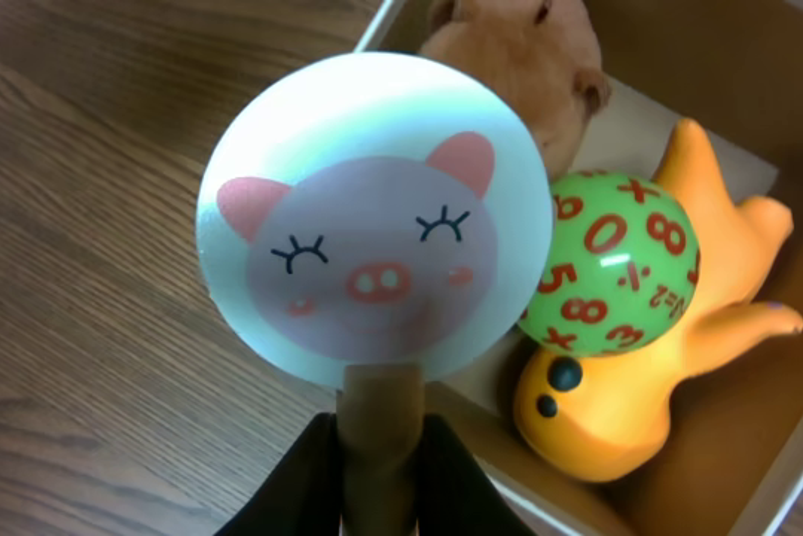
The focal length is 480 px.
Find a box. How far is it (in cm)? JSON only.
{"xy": [736, 60], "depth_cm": 19.2}
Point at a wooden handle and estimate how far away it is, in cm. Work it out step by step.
Position in the image: (382, 395)
Opposite edges: (344, 450), (414, 450)
Size in pixels = 414 - 344 = 70 px
Physical size: about 1.2 cm
Depth = focal length * physical size / size in pixels = 480 * 1.2 / 70 = 8.2 cm
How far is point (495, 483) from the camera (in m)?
0.152
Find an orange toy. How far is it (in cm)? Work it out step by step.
Position in the image: (591, 407)
Opposite edges: (582, 479), (758, 197)
Size in pixels = sqrt((758 - 582)^2 + (479 - 197)^2) = 332 px
Physical size: about 13.5 cm
Depth = focal length * physical size / size in pixels = 480 * 13.5 / 332 = 19.5 cm
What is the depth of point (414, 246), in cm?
7.8
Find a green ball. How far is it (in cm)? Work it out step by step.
Position in the image: (610, 300)
Opposite edges: (594, 355), (638, 179)
Size in pixels = sqrt((638 - 594)^2 + (355 - 179)^2) = 181 px
Physical size: about 5.9 cm
Depth = focal length * physical size / size in pixels = 480 * 5.9 / 181 = 15.6 cm
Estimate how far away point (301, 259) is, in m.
0.077
